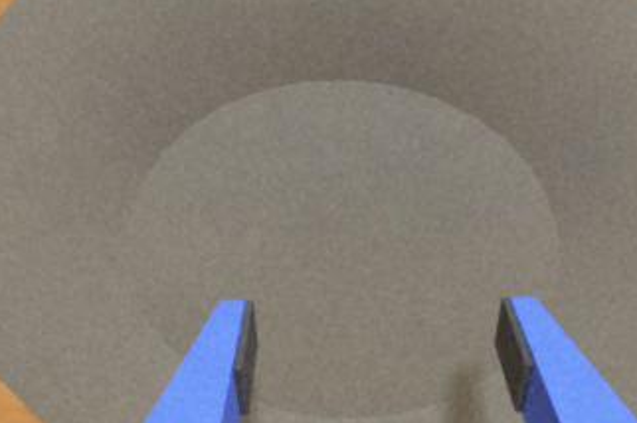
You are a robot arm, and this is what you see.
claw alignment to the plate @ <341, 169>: left by 0.9 cm / up by 2.8 cm
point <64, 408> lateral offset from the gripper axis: left by 9.8 cm
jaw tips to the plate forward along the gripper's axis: 2.7 cm
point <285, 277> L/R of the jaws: left
